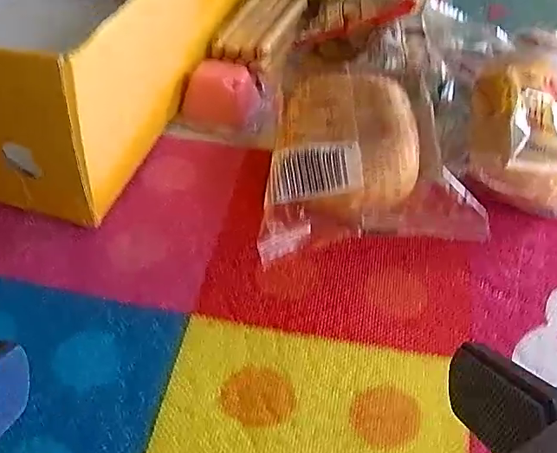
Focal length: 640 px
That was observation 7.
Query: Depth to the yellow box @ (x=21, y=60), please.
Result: 19.5 cm
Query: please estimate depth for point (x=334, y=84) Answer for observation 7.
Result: 26.6 cm
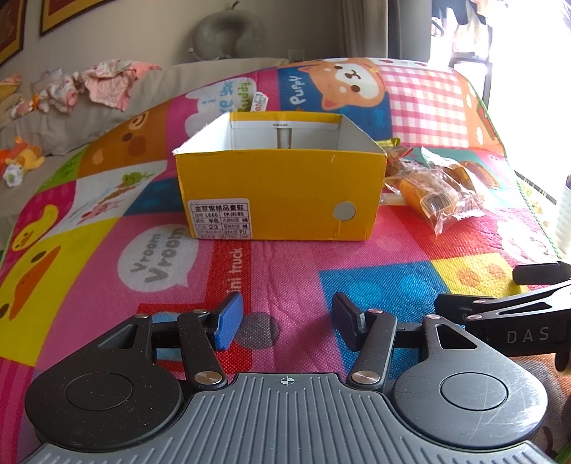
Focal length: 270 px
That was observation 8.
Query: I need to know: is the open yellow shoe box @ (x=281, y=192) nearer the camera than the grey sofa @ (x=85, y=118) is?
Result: yes
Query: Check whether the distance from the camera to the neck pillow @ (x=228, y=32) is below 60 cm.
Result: no
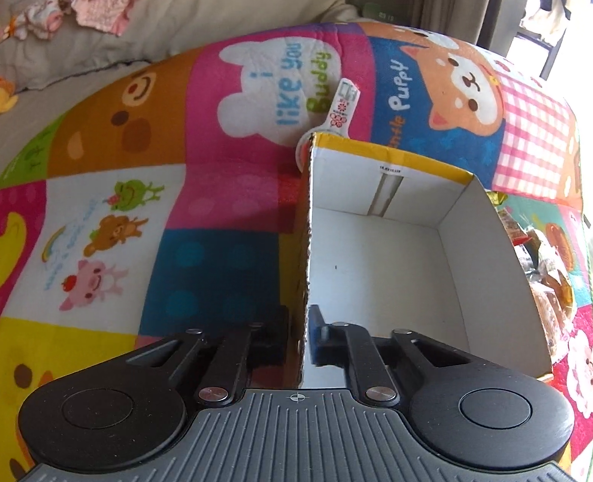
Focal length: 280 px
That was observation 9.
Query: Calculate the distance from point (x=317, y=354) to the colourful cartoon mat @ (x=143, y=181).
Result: 26.8 cm
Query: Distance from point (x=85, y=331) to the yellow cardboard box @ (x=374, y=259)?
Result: 23.6 cm
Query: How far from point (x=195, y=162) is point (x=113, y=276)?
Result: 14.6 cm
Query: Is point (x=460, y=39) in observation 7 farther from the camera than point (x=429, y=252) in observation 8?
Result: yes
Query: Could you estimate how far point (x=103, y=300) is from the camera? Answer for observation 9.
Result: 17.9 cm
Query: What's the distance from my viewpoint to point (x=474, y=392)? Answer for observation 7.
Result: 12.1 cm
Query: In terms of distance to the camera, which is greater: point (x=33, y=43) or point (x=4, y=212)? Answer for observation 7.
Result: point (x=33, y=43)
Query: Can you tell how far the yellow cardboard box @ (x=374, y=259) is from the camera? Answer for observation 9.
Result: 22.8 cm
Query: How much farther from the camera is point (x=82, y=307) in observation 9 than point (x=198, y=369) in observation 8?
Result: 10.9 cm
